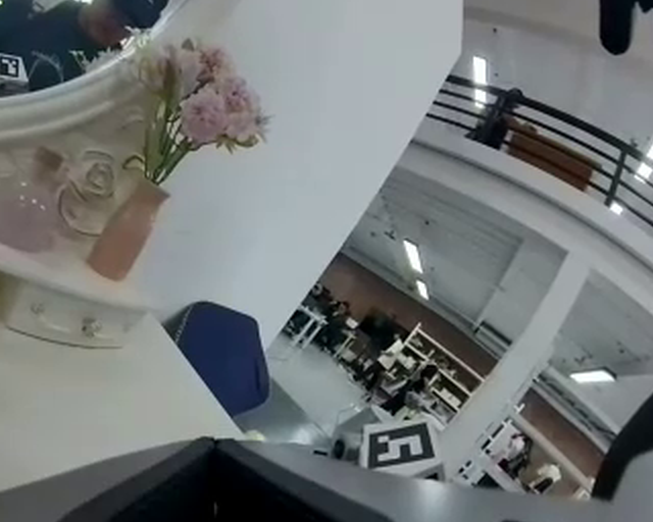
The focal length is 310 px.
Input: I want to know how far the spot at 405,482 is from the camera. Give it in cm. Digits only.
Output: 7.2
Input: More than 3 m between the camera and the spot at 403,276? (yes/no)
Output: yes
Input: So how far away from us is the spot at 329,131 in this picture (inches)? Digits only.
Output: 27.8
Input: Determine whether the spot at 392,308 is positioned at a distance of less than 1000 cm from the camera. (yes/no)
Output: yes
